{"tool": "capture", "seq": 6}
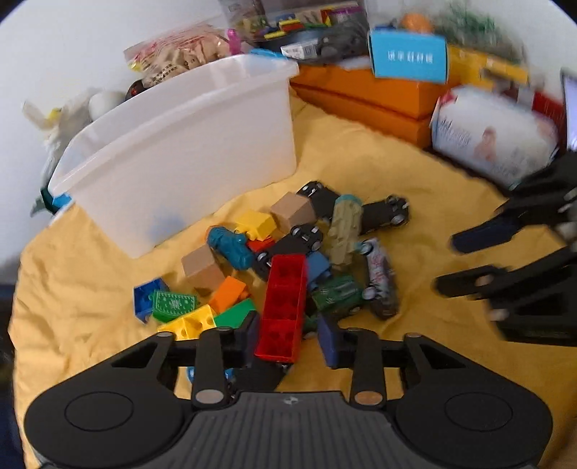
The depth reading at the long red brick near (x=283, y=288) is seventeen centimetres.
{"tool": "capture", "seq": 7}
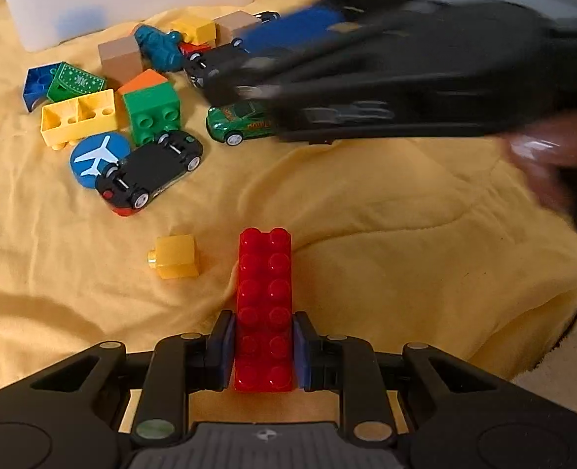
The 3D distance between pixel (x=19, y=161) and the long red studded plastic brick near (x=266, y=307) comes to eighteen centimetres.
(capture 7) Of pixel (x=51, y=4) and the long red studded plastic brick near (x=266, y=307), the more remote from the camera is pixel (x=51, y=4).
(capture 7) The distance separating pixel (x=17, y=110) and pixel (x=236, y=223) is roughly nineteen centimetres.
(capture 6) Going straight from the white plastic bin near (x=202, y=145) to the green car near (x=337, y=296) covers eighteen centimetres.
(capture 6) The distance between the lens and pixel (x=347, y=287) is nineteen centimetres.
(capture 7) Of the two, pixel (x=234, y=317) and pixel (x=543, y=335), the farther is pixel (x=543, y=335).
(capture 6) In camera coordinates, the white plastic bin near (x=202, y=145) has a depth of twenty-three centimetres.
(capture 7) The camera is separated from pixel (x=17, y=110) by twenty centimetres.
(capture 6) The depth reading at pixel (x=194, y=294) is twenty-three centimetres.
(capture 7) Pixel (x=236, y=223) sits nineteen centimetres from the camera.
